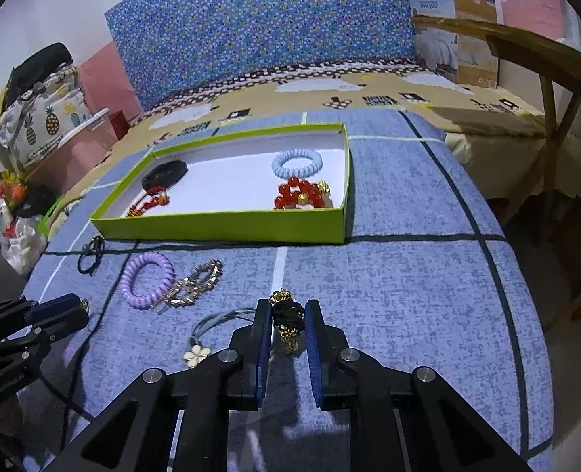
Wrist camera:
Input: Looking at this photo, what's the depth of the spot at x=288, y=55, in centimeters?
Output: Its depth is about 109.2cm.
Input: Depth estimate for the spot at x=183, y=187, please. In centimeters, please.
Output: Estimated at 27.6cm.
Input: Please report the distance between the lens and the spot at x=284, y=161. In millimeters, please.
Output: The spot at x=284, y=161 sits about 265mm away.
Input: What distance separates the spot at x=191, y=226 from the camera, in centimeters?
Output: Maybe 18.8cm.
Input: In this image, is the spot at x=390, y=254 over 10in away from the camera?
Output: Nope.
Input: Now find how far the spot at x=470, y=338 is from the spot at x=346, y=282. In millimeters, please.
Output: Roughly 89mm.
